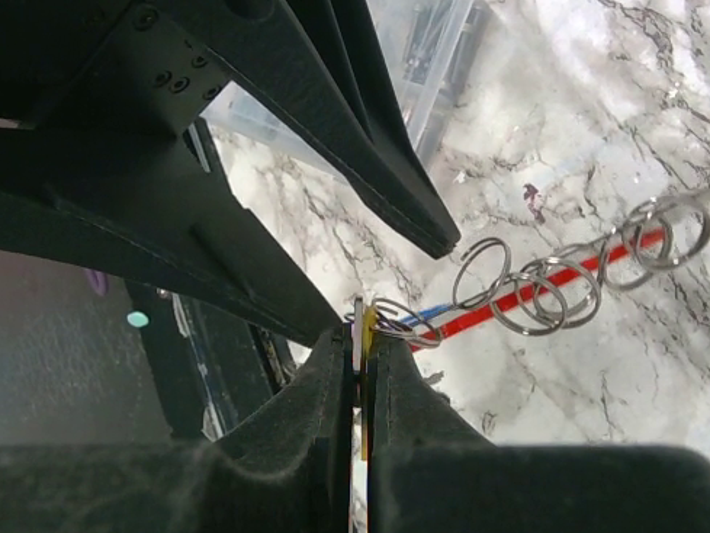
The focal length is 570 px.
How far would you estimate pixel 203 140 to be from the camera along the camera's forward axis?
0.496m

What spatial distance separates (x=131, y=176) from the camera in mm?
143

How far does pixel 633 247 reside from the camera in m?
0.288

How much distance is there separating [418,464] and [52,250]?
4.67 inches

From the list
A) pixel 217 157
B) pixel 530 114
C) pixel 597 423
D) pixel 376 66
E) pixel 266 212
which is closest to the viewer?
pixel 376 66

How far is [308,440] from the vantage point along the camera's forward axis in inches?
3.06

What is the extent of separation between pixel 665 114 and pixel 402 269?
0.176 m

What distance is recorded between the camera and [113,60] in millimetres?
133

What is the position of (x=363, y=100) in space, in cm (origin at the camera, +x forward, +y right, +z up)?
(15.2, 0.2, 4.4)

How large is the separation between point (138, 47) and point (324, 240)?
0.280 m

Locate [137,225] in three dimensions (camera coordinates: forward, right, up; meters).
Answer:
(0.132, -0.049, 0.009)

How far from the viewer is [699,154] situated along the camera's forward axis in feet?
0.892

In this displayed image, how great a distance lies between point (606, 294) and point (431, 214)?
0.645 ft

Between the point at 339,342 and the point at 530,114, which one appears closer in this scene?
the point at 339,342

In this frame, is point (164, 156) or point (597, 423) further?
point (597, 423)

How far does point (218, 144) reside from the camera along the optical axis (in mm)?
481

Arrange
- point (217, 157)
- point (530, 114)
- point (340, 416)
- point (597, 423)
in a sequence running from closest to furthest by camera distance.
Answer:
point (340, 416), point (597, 423), point (530, 114), point (217, 157)

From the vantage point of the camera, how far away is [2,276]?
69.0 cm

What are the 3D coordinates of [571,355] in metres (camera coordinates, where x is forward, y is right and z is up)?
(0.305, 0.119, -0.049)

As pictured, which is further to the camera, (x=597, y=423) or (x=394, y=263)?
(x=394, y=263)

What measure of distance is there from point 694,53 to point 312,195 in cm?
25.4

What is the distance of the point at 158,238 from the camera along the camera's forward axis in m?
0.135

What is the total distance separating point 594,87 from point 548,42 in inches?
1.59
